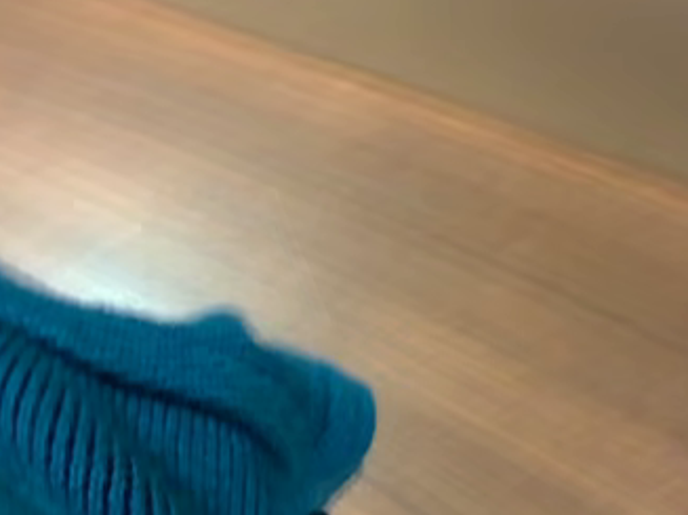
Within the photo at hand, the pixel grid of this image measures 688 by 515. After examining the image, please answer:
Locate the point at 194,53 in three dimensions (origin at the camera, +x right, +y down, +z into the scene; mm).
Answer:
(-109, -147, 491)

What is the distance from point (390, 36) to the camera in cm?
41.4

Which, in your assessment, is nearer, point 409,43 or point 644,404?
point 644,404

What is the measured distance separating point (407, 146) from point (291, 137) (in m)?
0.073

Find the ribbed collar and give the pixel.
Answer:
(108, 486)

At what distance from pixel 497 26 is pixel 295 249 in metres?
0.156

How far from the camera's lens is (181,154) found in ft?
1.438

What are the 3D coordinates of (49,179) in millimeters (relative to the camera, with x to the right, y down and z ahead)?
(-196, -52, 437)

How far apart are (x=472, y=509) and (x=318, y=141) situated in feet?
0.775

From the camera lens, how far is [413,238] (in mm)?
386

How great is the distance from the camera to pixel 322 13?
0.429 metres

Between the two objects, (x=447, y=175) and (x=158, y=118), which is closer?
(x=447, y=175)

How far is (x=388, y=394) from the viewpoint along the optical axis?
1.101 ft

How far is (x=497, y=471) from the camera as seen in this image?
0.311 m

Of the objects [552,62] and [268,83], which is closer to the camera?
[552,62]

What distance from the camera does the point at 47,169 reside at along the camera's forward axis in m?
0.443

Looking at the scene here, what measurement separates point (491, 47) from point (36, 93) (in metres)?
0.323

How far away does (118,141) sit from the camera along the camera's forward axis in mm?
450
